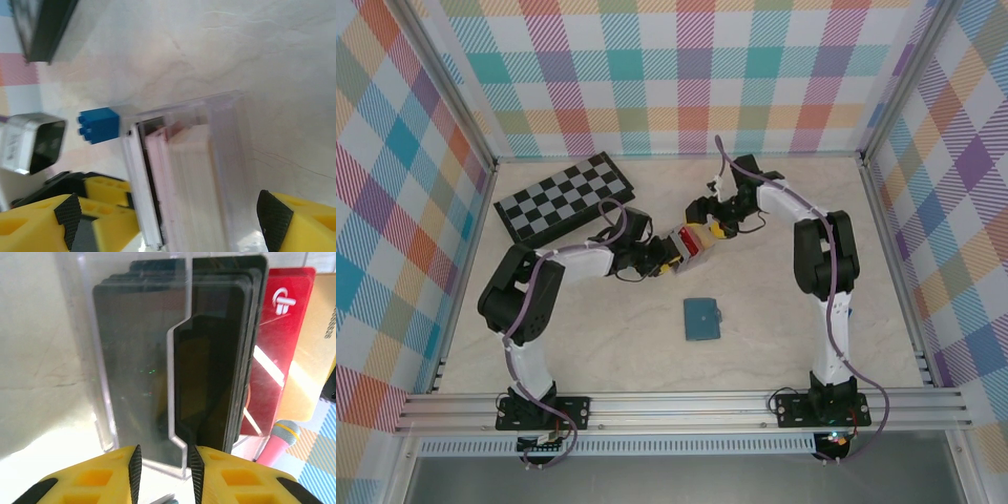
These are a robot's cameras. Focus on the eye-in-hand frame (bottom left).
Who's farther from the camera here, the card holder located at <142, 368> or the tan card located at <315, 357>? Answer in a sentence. Depth comparison of the card holder located at <142, 368> and the tan card located at <315, 357>: the farther is the tan card.
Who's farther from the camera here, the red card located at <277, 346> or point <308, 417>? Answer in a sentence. Depth comparison of the red card located at <277, 346> and point <308, 417>: the farther is point <308, 417>.
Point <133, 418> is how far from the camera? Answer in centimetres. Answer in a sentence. The distance between the lens and point <133, 418> is 9.6 centimetres.
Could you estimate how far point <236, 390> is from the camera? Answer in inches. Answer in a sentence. From the viewpoint of this photo, point <236, 390> is 3.1 inches away.
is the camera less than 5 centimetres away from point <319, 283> Nope.
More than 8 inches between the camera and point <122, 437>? Nope.
